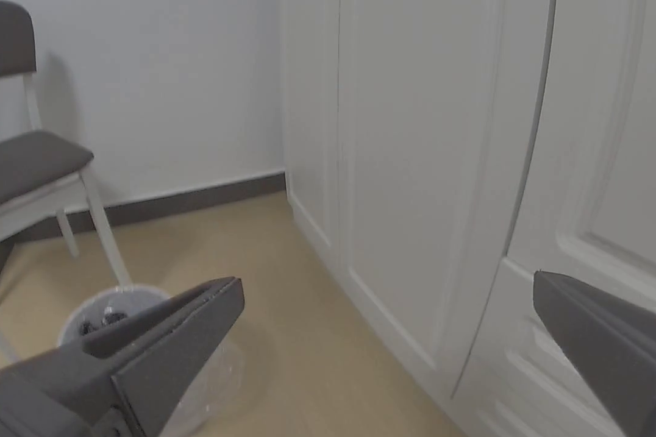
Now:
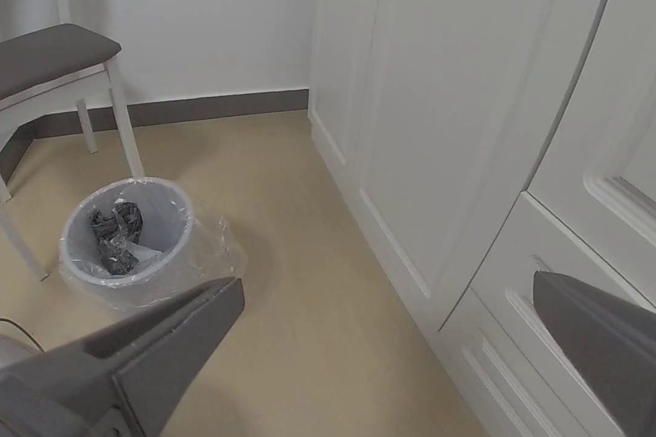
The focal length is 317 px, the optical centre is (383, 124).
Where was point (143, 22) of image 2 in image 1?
[113, 122]
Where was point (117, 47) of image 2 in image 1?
[90, 155]
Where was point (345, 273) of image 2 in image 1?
[348, 355]
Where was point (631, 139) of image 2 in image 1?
[594, 193]
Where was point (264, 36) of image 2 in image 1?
[234, 125]
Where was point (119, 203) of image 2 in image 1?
[108, 313]
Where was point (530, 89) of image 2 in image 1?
[491, 158]
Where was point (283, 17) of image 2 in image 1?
[251, 104]
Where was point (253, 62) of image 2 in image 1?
[226, 151]
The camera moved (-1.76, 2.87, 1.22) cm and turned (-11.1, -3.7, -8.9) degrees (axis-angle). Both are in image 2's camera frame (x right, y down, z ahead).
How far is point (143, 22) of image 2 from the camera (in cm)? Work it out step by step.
Match in image 1: (113, 122)
Lens distortion: too large to triangulate
Depth by eye ≈ 84.9 cm
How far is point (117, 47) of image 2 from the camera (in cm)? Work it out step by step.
Match in image 1: (90, 155)
Lens distortion: too large to triangulate
Depth by eye ≈ 52.3 cm
